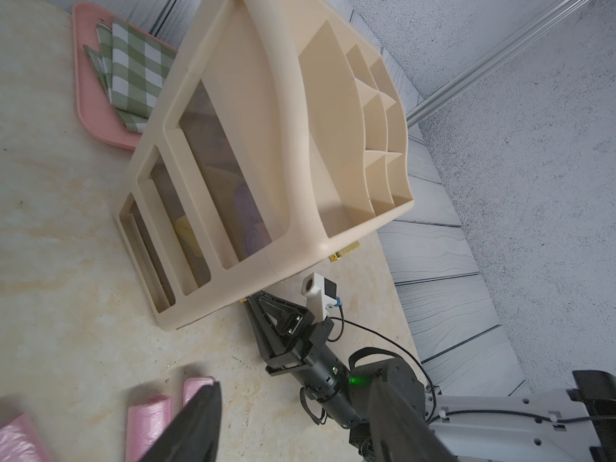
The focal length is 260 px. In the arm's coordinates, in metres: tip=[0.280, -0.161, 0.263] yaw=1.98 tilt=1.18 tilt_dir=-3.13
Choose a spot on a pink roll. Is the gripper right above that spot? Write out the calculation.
Pink roll: pixel (14, 443)
Going straight down, the gripper lands at: (114, 405)
Error right in the image ≈ -0.064 m
Error up in the image ≈ -0.024 m
Image right, in the arm's axes = (cos(yaw), sin(yaw)) = (cos(1.98), sin(1.98)) = (-0.398, 0.917)
Image up, in the arm's axes = (-sin(yaw), cos(yaw)) = (-0.917, -0.398)
Move = error right * image right + error up * image up = -0.064 * (-0.398, 0.917) + (-0.024) * (-0.917, -0.398) = (0.047, -0.049) m
Target = tip + move = (0.280, -0.161) + (0.047, -0.049) = (0.327, -0.210) m
Length of the move = sqrt(0.047^2 + (-0.049)^2) = 0.068 m
Lined up (within 0.02 m)? 0.068 >= 0.02, so no
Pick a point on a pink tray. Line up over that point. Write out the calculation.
Pink tray: pixel (98, 119)
Going straight down, the gripper lands at: (114, 405)
Error right in the image ≈ -0.110 m
Error up in the image ≈ 0.291 m
Image right, in the arm's axes = (cos(yaw), sin(yaw)) = (cos(1.98), sin(1.98)) = (-0.398, 0.917)
Image up, in the arm's axes = (-sin(yaw), cos(yaw)) = (-0.917, -0.398)
Move = error right * image right + error up * image up = -0.110 * (-0.398, 0.917) + 0.291 * (-0.917, -0.398) = (-0.223, -0.217) m
Target = tip + move = (0.280, -0.161) + (-0.223, -0.217) = (0.057, -0.378) m
Length of the move = sqrt((-0.223)^2 + (-0.217)^2) = 0.311 m
Lined up before the move (within 0.02 m)? 0.311 >= 0.02, so no
